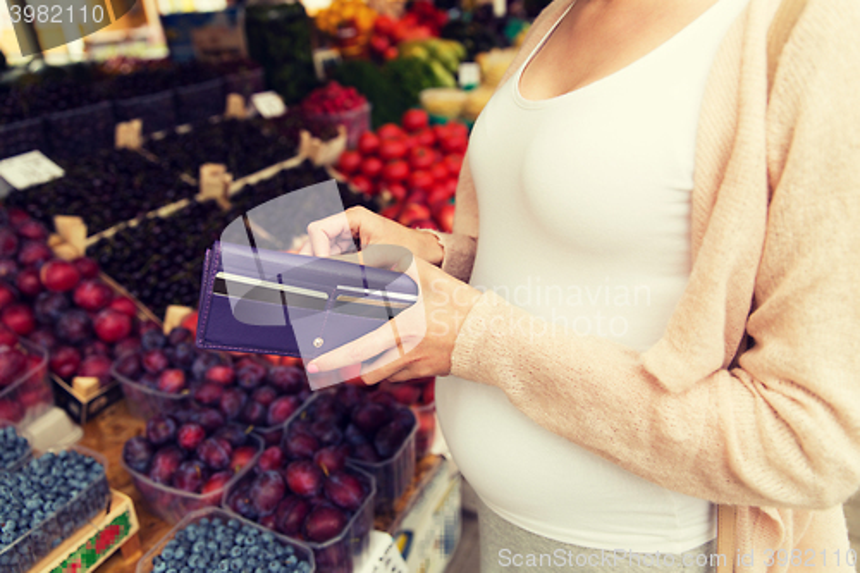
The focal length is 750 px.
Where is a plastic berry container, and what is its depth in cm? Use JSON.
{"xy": [226, 518], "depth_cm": 84.8}
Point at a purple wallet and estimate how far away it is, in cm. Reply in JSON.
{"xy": [293, 301], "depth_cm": 54.8}
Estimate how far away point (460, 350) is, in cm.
55.5
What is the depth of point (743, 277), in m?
0.489
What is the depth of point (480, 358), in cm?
55.5
